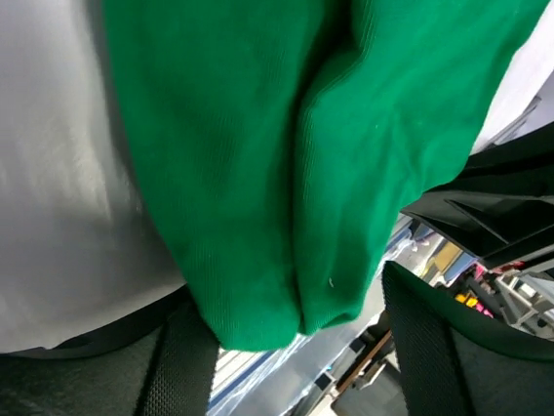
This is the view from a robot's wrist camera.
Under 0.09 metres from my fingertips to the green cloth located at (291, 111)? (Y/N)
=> Y
